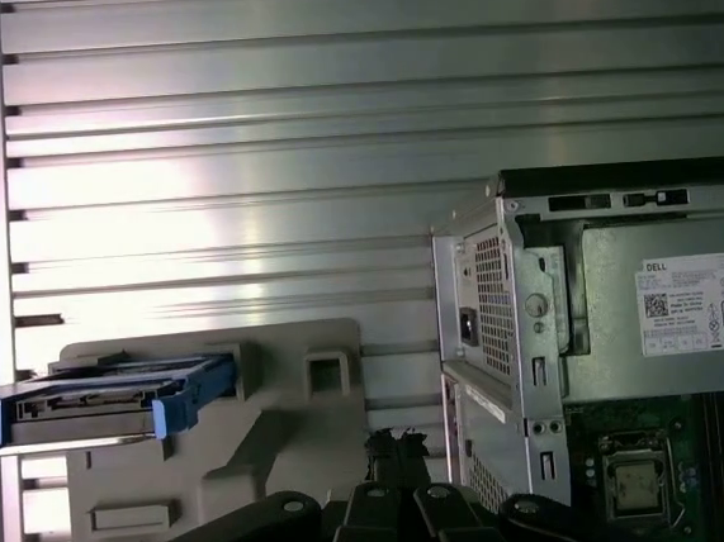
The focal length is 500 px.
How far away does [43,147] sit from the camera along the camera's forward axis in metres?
0.370

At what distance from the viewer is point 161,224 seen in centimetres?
37.1

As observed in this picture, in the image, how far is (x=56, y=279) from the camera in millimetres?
368

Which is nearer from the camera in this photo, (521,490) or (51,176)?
(521,490)

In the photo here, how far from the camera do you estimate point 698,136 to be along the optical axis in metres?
0.385

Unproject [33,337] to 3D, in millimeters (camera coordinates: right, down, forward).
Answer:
(-243, 49, 365)

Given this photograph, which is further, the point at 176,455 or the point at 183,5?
the point at 183,5

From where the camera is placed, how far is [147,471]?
353 mm

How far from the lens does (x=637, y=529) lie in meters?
0.356

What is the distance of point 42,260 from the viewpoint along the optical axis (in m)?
0.368

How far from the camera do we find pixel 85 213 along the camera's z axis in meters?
0.370

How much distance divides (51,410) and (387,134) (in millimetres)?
278

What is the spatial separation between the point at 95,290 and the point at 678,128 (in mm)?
460

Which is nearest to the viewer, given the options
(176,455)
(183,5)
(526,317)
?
(526,317)

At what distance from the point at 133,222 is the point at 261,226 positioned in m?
0.096

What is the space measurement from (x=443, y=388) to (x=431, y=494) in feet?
0.813

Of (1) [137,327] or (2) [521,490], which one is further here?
(1) [137,327]

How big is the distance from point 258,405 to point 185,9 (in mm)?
304

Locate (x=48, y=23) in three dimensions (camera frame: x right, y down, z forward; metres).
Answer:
(-0.238, -0.189, 0.374)

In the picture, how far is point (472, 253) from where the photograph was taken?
0.315m

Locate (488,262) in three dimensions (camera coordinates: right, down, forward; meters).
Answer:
(0.071, -0.005, 0.283)

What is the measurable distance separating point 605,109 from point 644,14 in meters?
0.082

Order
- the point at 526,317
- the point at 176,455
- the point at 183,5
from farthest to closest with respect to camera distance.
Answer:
the point at 183,5 > the point at 176,455 > the point at 526,317
